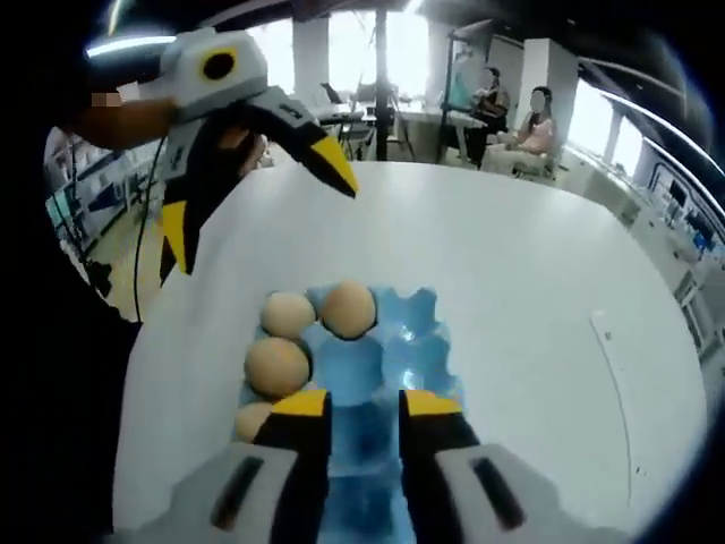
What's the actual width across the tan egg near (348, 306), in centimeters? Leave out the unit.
4.0
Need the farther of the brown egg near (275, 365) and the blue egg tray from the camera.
blue egg tray
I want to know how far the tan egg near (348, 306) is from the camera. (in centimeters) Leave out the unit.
16.9
